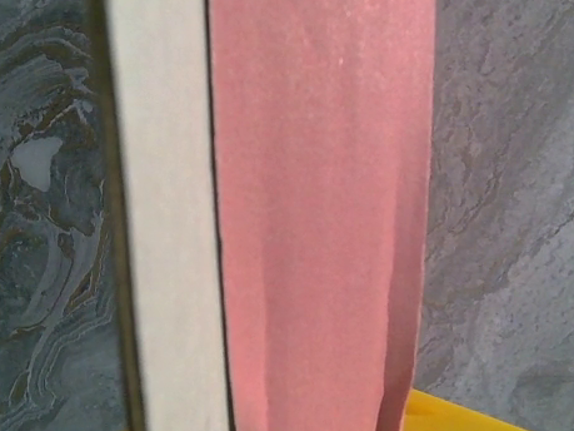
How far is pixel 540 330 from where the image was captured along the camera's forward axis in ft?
0.597

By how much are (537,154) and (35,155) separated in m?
0.188

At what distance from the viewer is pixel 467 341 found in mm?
185

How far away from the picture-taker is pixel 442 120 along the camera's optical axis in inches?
6.96

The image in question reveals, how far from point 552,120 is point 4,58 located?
0.204 meters

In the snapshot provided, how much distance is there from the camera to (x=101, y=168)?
19.0 cm

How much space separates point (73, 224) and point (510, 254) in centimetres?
16.8

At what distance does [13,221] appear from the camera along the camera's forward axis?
19.6cm

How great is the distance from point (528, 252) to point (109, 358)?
16.9 cm

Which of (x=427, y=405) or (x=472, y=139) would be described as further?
(x=472, y=139)

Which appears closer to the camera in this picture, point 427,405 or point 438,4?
point 427,405

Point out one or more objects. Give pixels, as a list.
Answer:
- pink panel (317,214)

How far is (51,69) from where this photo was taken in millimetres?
188

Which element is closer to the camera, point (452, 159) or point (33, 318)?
point (452, 159)

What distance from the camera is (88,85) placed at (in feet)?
0.612

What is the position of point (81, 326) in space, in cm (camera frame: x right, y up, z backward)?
(-8.2, -4.4, -19.9)

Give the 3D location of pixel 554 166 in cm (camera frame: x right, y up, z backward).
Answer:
(9.8, 1.8, -17.5)

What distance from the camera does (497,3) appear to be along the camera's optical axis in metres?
0.170
